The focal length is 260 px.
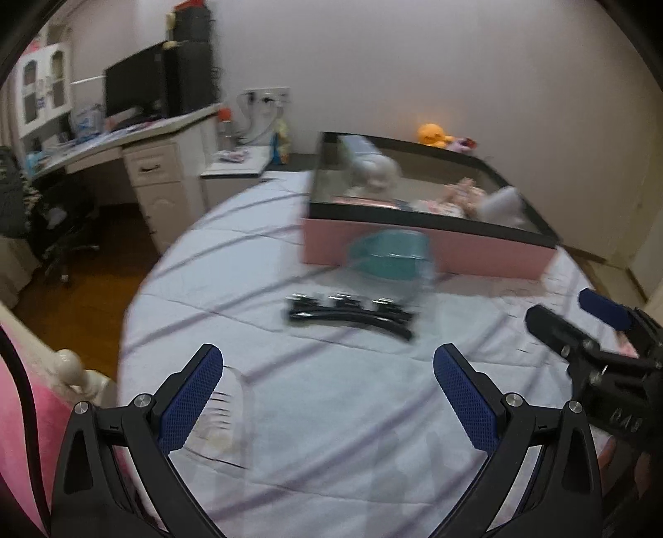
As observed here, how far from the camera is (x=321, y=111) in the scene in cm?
111.1

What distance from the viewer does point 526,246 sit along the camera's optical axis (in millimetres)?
189

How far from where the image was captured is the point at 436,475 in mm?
95

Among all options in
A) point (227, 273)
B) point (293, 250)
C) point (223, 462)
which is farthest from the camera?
point (293, 250)

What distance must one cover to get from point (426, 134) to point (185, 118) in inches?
42.22

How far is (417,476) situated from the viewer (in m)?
0.096

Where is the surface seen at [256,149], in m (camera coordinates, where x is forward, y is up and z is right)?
(1.185, 0.644, -0.362)

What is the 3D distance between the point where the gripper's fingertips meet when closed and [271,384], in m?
0.043

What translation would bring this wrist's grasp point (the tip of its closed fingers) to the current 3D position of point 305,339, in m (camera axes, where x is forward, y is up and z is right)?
(0.028, -0.007, -0.013)

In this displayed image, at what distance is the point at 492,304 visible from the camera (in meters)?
0.189

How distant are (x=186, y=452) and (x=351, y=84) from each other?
54.37 inches

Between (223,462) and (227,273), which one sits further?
(227,273)

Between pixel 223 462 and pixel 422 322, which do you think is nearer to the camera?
pixel 223 462

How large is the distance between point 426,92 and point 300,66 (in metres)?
0.641

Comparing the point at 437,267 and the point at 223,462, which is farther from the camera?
the point at 437,267

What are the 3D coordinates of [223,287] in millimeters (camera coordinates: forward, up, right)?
(185, -11, -79)

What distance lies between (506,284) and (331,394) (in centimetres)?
20.1

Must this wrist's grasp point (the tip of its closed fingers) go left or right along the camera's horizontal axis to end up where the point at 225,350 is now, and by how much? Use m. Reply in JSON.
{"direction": "left", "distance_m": 0.063}

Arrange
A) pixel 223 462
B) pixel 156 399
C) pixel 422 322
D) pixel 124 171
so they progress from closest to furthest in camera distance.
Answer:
pixel 156 399
pixel 223 462
pixel 422 322
pixel 124 171

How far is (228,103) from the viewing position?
1060 millimetres

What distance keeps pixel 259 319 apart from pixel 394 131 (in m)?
1.323

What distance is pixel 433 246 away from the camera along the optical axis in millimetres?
196

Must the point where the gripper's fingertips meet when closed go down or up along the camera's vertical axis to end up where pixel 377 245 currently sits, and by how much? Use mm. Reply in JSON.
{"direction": "up", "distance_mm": 54}

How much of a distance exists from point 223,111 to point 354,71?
671mm

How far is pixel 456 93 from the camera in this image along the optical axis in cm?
95.6

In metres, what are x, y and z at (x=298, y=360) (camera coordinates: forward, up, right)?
(0.147, -0.053, -0.016)

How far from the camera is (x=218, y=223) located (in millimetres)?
246
